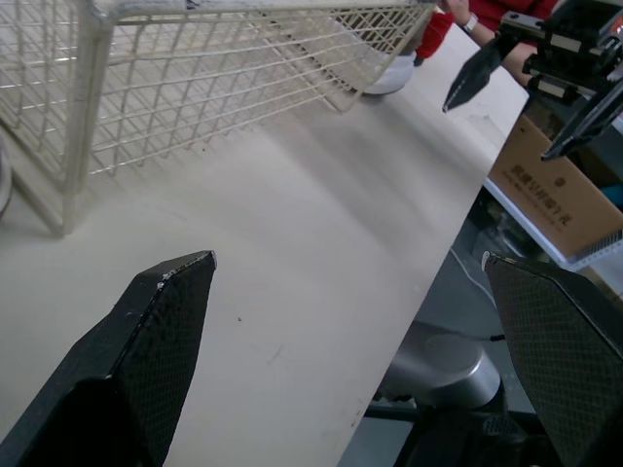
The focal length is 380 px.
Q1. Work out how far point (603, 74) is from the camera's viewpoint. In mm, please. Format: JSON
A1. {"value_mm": 242}

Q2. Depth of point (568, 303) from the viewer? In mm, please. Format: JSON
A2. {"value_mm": 69}

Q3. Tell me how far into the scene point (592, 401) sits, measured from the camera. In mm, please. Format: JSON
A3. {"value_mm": 63}

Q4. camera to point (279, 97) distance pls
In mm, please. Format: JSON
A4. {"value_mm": 277}

